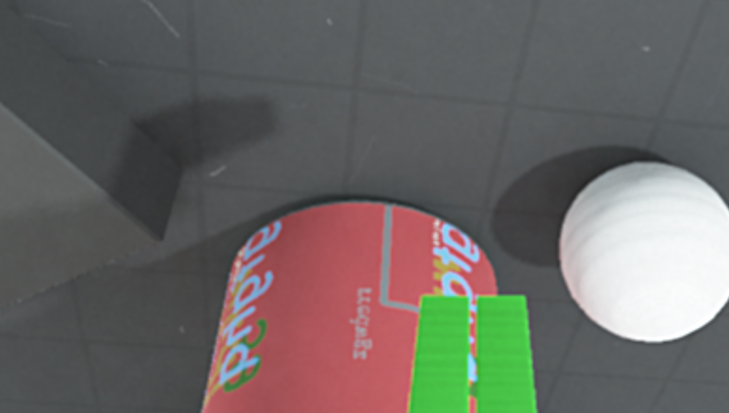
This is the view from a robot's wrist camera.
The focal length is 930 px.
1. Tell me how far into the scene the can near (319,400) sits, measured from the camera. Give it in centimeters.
approx. 20.0cm
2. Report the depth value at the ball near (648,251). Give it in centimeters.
approx. 20.0cm
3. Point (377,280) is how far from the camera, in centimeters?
approx. 22.1cm
